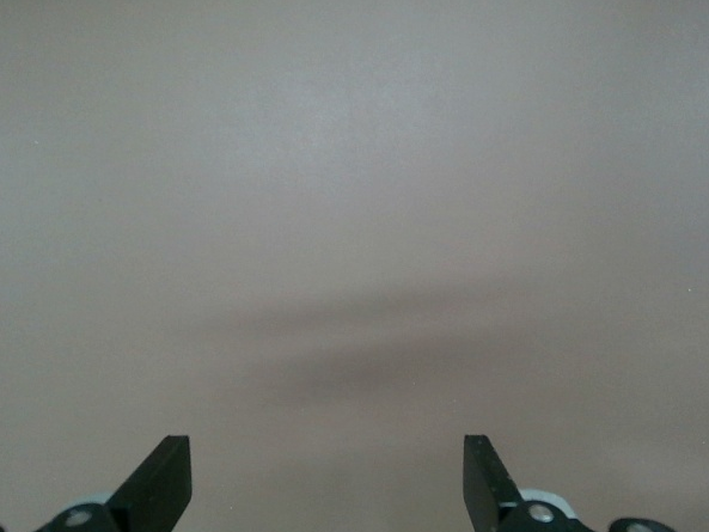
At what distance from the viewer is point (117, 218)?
0.574 meters

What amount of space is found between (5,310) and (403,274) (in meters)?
0.511

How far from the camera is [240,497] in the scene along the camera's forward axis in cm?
63.6

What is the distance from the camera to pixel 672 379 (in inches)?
24.30

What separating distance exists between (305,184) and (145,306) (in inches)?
10.16

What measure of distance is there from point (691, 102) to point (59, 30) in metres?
0.762

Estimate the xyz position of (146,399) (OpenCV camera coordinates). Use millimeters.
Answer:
(-276, 177, 612)

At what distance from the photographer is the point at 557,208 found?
1.902ft

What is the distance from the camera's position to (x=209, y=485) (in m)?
0.632

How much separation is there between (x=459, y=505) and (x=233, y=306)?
41.6cm

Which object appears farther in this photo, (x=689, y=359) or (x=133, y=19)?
(x=689, y=359)

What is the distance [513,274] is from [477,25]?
0.305 m

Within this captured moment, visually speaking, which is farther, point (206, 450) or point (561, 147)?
point (206, 450)

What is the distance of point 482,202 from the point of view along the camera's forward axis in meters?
0.578

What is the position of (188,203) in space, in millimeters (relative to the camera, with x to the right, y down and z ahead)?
(-205, -77, 573)

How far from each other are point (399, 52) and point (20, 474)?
74.2 cm

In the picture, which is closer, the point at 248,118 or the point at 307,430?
the point at 248,118

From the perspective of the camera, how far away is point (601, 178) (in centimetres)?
57.5

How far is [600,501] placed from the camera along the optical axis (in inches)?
25.33

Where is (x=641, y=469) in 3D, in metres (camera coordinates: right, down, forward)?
(0.400, 0.284, 0.637)

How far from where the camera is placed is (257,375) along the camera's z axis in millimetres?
608
